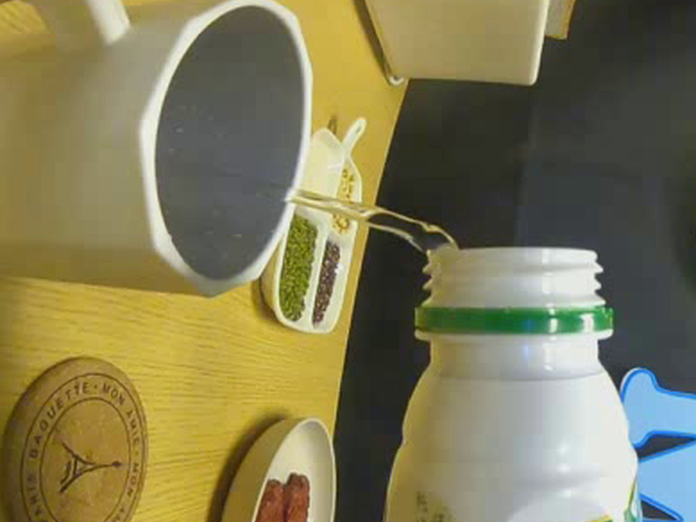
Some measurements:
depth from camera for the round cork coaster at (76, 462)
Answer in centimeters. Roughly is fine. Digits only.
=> 20
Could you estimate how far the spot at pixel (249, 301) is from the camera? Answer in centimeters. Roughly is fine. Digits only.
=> 39
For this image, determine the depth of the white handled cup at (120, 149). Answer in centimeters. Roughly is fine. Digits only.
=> 10
